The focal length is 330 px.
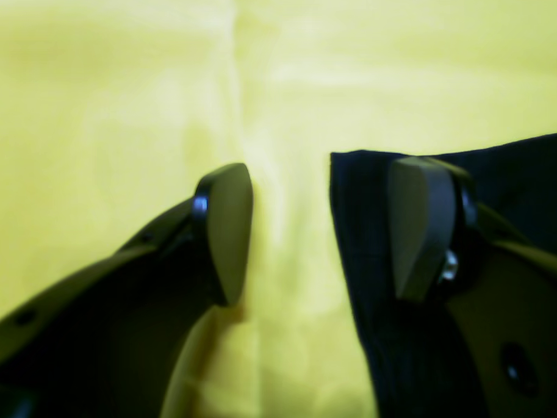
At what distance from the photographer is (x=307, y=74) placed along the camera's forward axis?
13.7cm

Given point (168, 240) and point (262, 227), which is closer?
point (168, 240)

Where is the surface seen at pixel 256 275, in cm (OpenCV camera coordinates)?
(-0.7, 2.4, 12.0)

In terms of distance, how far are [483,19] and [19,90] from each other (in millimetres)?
195

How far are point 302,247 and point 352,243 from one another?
0.018 metres

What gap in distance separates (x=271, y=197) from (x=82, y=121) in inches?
2.88

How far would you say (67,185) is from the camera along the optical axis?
0.126m

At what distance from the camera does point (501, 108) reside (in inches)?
5.45

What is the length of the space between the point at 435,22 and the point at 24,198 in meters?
0.177

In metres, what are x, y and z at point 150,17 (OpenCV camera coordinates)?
(-0.048, -0.073, 0.136)

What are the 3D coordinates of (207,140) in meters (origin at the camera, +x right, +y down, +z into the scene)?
(-0.026, -0.026, 0.131)

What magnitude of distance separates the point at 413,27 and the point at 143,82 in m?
0.116

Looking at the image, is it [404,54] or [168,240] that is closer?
[168,240]

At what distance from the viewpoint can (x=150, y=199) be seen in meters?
0.126

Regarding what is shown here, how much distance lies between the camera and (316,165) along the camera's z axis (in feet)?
0.424

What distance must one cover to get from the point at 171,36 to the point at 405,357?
0.147 metres

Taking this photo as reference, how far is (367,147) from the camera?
0.133 m

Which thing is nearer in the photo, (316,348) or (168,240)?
(168,240)

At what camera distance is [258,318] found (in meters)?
0.117

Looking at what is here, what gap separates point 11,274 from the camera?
0.119 metres

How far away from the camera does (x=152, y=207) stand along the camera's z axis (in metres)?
0.126
